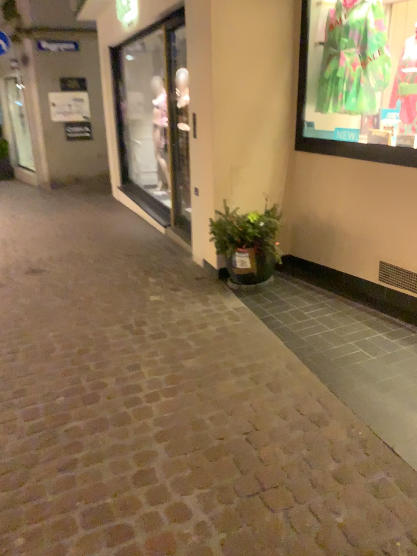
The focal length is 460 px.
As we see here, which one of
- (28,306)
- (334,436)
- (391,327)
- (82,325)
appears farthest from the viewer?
(28,306)

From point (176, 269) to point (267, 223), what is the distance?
1.16 m

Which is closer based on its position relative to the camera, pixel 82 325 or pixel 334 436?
pixel 334 436

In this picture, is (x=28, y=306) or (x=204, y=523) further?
(x=28, y=306)

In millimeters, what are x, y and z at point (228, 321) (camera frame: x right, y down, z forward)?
(138, 333, 3113)

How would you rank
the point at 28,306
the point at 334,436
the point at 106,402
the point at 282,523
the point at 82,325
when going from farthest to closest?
the point at 28,306, the point at 82,325, the point at 106,402, the point at 334,436, the point at 282,523

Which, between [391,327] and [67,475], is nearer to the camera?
[67,475]

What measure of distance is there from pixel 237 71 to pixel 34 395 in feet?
8.69

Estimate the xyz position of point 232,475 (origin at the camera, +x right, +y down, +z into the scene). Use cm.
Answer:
(9, 78, 176)

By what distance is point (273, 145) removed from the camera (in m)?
3.75

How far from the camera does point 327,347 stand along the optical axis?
2.66 m

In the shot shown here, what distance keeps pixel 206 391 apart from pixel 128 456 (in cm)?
56

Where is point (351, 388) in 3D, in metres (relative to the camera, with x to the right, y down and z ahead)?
(0.70, 0.57, 2.25)

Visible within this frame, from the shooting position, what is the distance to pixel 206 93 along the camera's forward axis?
3.47 m

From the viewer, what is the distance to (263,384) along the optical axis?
236 centimetres

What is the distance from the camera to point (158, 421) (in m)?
2.12

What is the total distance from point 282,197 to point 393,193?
116 centimetres

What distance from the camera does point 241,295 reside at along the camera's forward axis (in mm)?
3549

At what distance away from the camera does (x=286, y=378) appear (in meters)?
2.40

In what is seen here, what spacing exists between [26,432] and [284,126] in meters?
2.89

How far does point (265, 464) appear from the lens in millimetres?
1803

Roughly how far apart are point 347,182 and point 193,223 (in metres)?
1.34

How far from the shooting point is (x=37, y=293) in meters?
3.91
